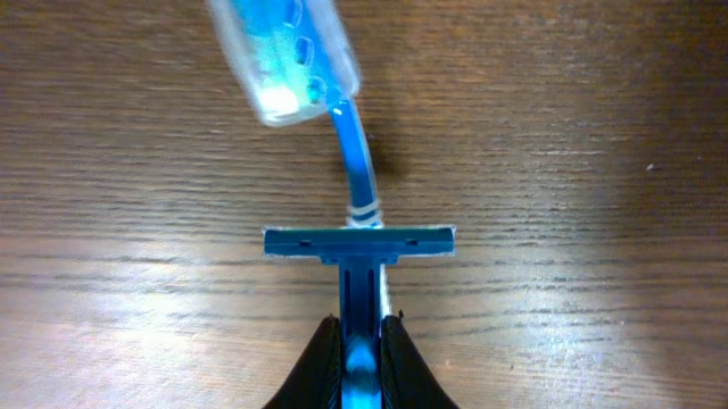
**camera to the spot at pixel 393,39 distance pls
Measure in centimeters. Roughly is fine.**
9 centimeters

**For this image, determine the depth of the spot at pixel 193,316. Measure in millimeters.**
123 millimeters

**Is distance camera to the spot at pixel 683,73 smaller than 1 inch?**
Nope

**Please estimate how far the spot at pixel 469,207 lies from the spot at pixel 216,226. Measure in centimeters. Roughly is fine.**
7 centimeters

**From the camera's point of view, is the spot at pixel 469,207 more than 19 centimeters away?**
Nope

